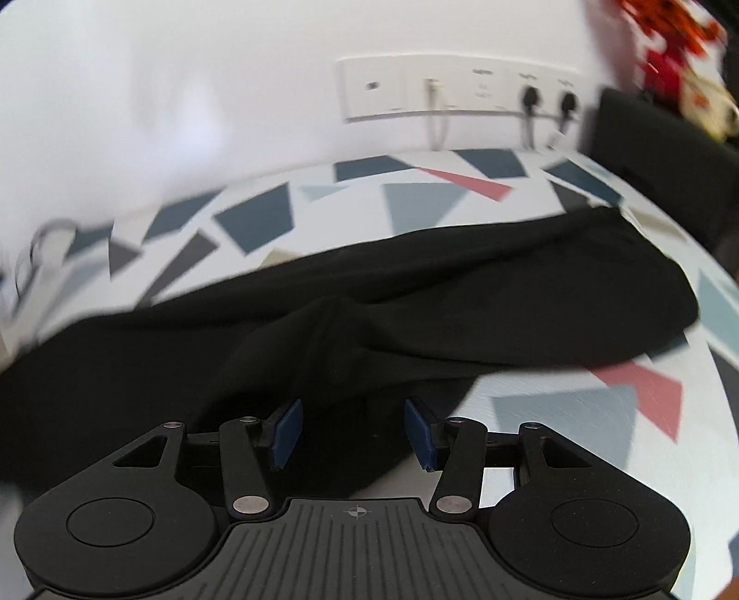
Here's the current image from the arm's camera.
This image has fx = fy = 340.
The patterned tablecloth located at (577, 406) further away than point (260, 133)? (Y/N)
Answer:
N
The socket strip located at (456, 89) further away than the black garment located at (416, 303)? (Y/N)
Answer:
Y
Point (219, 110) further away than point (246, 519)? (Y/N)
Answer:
Y
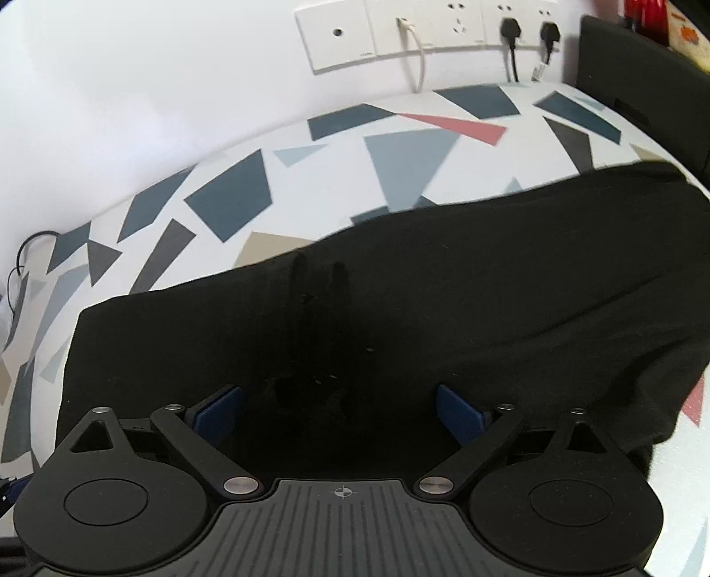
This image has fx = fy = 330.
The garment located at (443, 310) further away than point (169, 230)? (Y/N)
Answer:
N
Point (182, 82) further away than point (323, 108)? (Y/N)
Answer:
N
